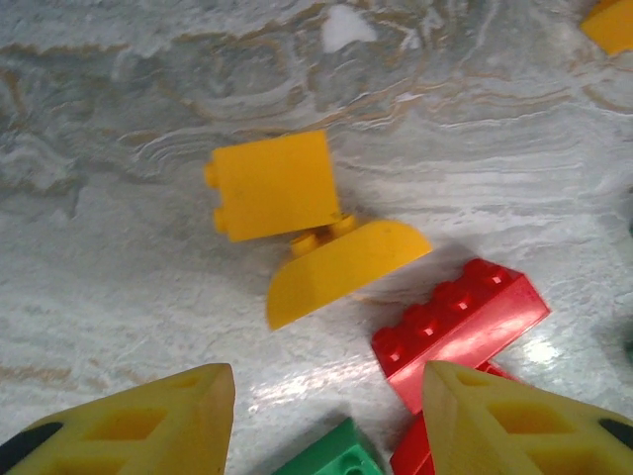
fingertip line-up move for the green lego @ (343, 452) (cm; count right and up as positive) = (0.7, -7.6)
fingertip plane to the green lego @ (343, 452) (cm) = 3.6
